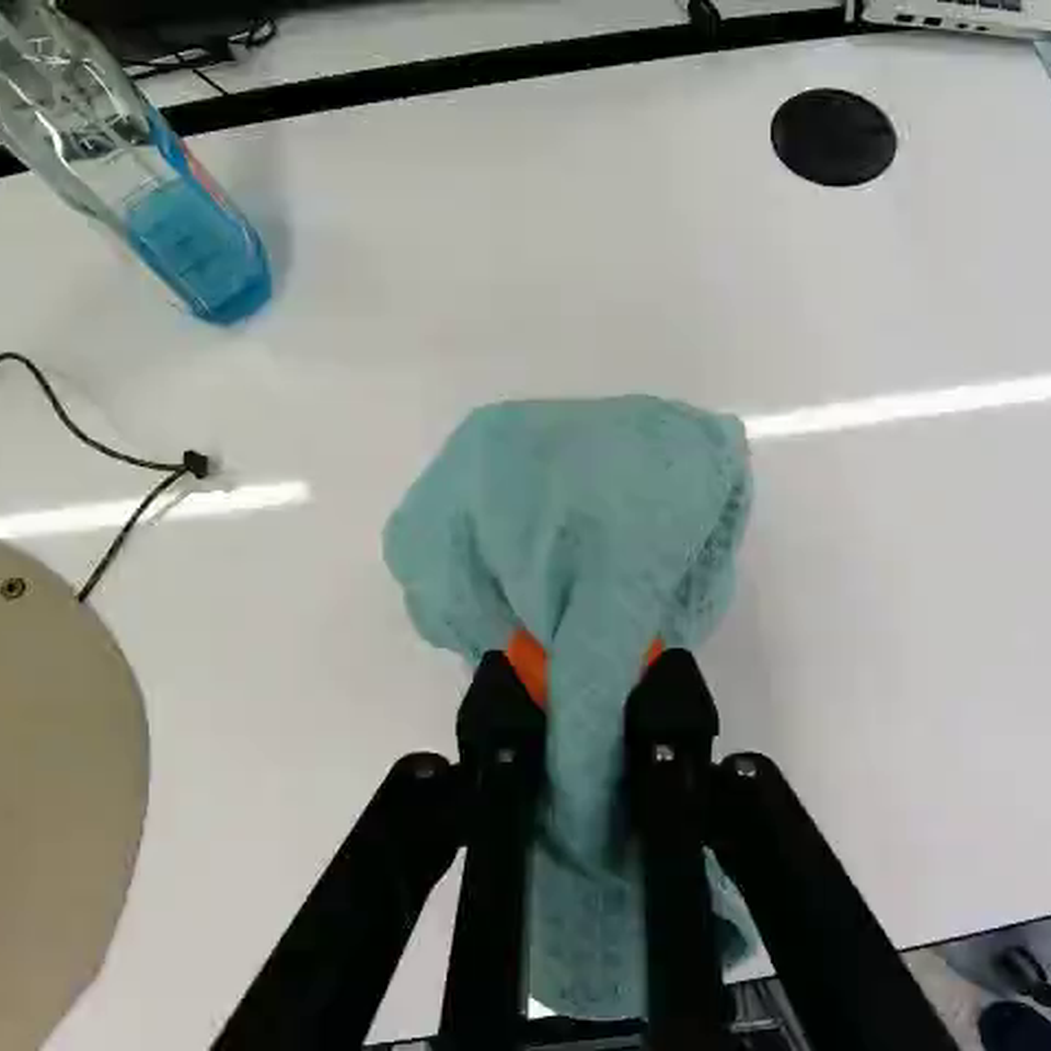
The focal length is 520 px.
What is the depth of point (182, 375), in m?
0.328
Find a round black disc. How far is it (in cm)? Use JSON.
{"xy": [835, 141], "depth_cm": 37.4}
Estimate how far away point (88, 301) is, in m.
0.334
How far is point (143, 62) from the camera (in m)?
0.369
